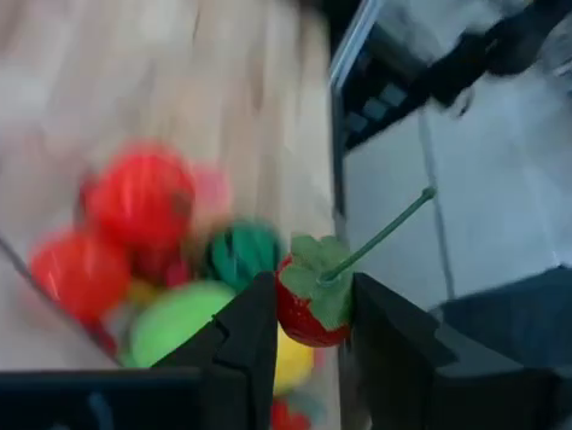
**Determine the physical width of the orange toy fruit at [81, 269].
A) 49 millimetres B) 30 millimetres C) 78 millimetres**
A

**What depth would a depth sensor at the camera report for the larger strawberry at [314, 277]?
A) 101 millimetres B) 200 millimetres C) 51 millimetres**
A

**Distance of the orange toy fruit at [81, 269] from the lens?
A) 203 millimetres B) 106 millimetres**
A

